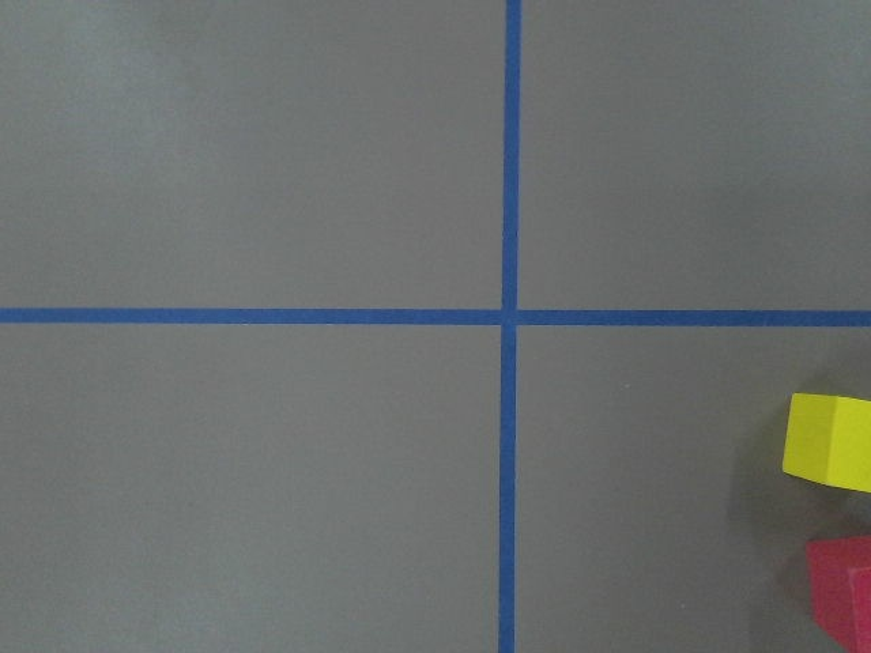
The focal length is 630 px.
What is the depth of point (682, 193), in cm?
40.4
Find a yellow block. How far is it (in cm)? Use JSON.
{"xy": [826, 449], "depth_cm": 34.8}
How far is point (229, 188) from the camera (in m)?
0.425
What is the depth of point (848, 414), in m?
0.344
